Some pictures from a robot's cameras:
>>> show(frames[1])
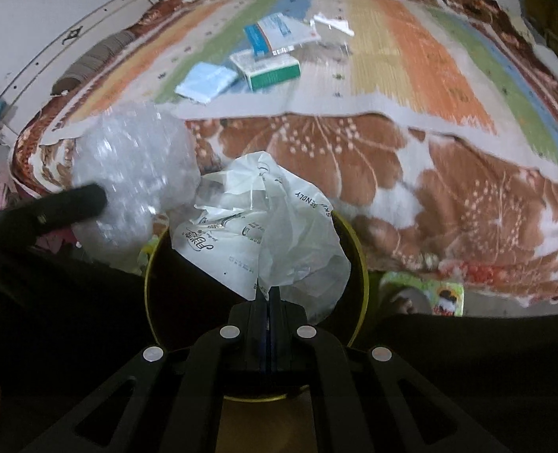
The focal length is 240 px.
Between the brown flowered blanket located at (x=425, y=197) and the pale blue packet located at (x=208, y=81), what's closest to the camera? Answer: The brown flowered blanket.
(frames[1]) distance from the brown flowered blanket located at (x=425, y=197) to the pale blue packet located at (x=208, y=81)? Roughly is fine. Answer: 313 mm.
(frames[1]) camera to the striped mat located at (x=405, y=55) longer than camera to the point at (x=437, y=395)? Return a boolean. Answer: True
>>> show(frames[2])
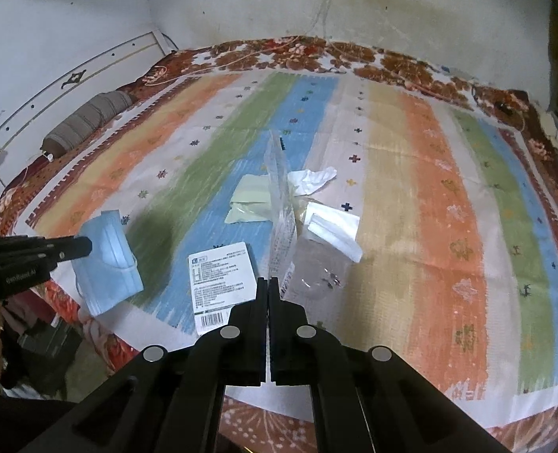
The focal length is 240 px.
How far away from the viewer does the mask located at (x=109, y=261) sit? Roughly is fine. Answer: 194 mm.
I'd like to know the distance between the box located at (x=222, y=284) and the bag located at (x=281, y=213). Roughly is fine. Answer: 132 mm.
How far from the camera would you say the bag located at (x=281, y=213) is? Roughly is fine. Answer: 149 mm.
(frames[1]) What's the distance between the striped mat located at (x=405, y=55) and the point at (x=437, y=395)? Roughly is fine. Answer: 466 mm.
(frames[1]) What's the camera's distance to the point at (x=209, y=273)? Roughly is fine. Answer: 154 mm.
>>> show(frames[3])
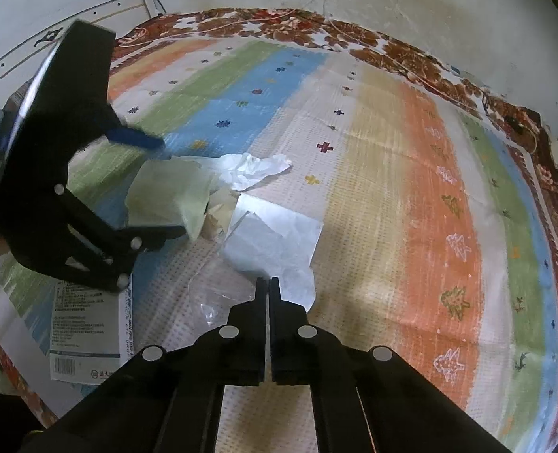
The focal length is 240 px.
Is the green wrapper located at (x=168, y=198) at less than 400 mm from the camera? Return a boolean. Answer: True
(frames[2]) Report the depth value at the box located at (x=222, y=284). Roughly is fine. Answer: 244 mm.
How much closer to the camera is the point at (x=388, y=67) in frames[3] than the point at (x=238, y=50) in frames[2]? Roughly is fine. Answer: 333 mm.
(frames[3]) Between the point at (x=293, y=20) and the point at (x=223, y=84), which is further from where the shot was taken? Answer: The point at (x=293, y=20).
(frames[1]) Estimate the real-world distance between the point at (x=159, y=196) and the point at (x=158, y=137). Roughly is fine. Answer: 31 mm.
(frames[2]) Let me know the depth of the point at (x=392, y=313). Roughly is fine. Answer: 241 mm.
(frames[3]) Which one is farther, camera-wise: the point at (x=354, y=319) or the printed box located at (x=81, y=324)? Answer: The point at (x=354, y=319).
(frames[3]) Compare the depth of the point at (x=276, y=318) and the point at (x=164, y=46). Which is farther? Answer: The point at (x=164, y=46).
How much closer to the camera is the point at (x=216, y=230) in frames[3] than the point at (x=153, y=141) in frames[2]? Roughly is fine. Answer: 296 mm.
